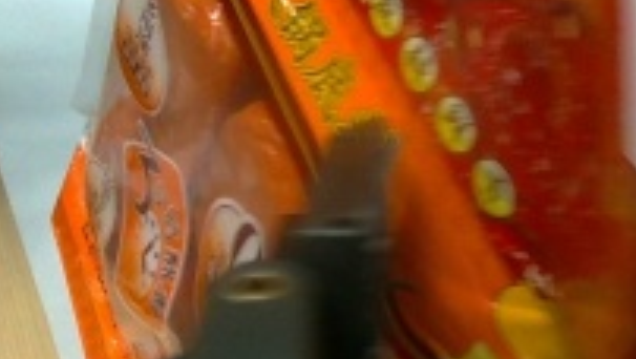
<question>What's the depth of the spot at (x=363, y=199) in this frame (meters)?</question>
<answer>0.088 meters</answer>
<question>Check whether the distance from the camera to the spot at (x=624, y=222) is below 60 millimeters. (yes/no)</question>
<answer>No</answer>
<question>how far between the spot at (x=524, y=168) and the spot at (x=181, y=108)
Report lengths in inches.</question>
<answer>4.5 inches</answer>
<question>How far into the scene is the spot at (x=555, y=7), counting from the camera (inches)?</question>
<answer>3.2 inches</answer>
